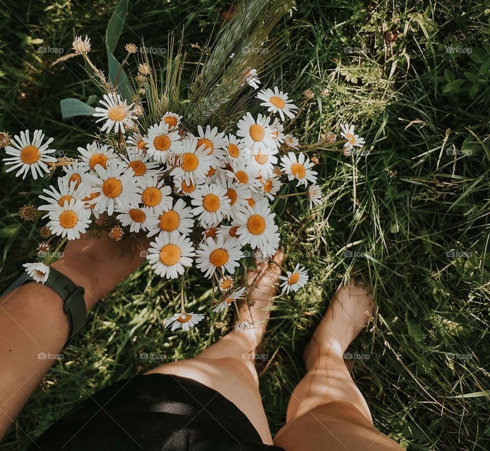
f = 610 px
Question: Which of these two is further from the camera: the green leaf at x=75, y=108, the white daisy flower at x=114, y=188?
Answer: The green leaf

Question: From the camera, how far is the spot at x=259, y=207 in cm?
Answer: 55.5 centimeters

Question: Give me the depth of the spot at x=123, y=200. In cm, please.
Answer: 52.3 centimeters

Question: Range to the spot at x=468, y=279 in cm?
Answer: 78.6 centimeters

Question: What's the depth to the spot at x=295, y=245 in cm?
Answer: 81.8 centimeters

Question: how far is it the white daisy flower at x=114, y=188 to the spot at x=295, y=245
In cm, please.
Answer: 35.2 centimeters

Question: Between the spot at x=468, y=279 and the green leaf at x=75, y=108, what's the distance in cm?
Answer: 52.8 centimeters

